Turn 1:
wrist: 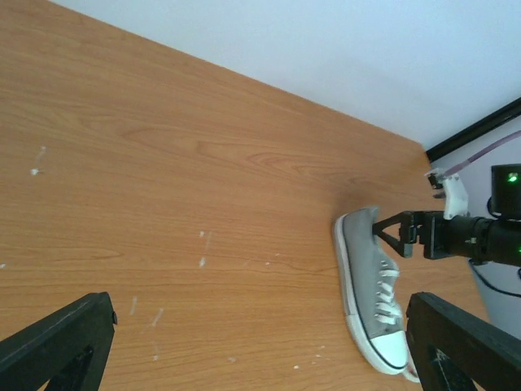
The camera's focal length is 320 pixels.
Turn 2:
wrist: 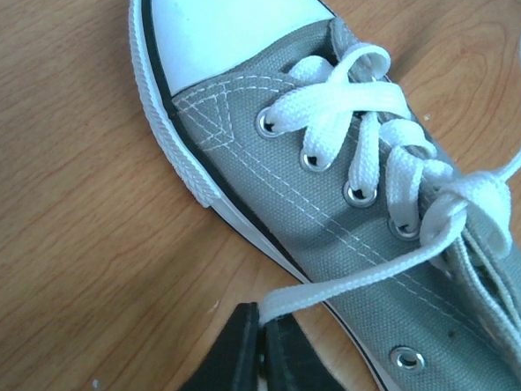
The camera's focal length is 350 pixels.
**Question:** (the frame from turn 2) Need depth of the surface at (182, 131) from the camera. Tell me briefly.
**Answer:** Somewhere near 11.3 centimetres.

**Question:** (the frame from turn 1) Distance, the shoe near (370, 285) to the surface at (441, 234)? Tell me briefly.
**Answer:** roughly 13.1 centimetres

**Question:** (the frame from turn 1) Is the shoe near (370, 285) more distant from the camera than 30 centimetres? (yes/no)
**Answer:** Yes.

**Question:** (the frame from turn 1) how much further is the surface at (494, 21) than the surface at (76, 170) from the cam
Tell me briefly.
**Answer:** 18.8 centimetres behind.

